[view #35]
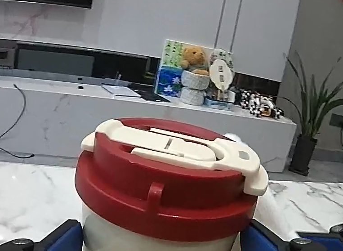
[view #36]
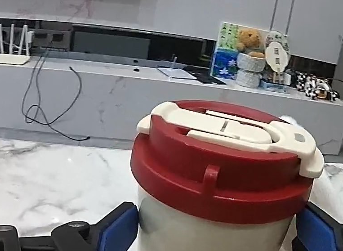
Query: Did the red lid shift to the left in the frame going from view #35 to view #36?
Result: No
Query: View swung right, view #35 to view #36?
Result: No
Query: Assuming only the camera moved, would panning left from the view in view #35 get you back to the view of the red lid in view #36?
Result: Yes
